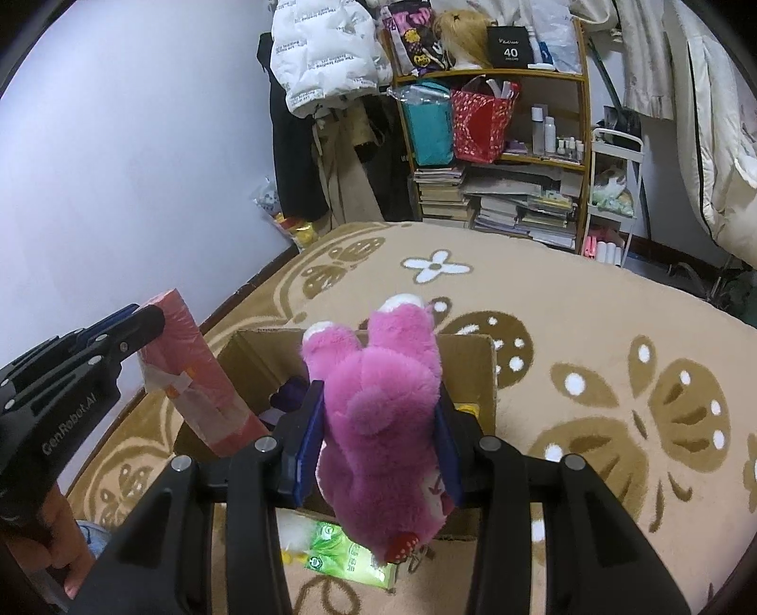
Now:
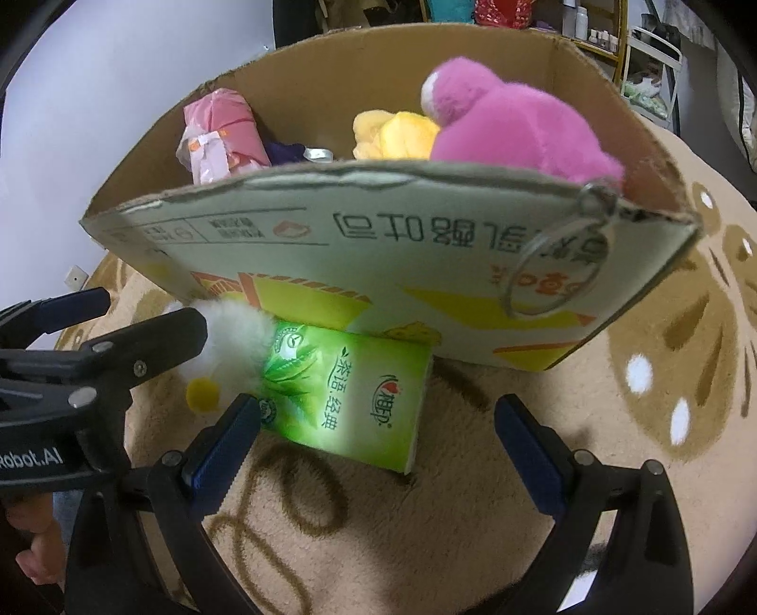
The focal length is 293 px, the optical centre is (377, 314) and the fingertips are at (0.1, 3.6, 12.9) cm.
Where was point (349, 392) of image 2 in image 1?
[360, 556]
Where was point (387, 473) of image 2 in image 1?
[380, 588]
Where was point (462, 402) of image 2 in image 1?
[420, 555]
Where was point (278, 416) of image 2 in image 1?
[323, 565]
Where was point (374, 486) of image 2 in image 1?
[374, 594]
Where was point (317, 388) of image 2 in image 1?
[343, 553]
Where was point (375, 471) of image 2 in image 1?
[374, 588]
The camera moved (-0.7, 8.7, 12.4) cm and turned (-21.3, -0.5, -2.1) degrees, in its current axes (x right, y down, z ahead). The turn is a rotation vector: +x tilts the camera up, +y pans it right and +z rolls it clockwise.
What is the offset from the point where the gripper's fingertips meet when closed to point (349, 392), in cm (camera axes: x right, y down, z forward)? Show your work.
In image 1: (360, 556)
Lens distortion: too large to triangulate
Depth by eye: about 11.2 cm
Right of the camera = (x - centre x) * depth / focal length = (349 - 377) * 11.2 / 293 = -1.1 cm
Down from the camera = (y - centre y) * depth / focal length = (392 - 314) * 11.2 / 293 = 3.0 cm
From the fingertips = (right, down, depth) - fingertips = (-1.1, 3.0, 11.2) - (0.1, 3.6, 12.9) = (-1.2, -0.6, -1.7) cm
Between the fingers? yes
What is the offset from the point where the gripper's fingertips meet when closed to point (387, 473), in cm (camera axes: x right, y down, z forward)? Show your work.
In image 1: (380, 588)
Lens distortion: too large to triangulate
Depth by eye: about 12.2 cm
Right of the camera: about 0.4 cm
Down from the camera: about 7.4 cm
From the fingertips = (right, down, depth) - fingertips = (0.4, 7.4, 12.2) - (0.1, 3.6, 12.9) = (0.3, 3.8, -0.7) cm
Between the fingers? no
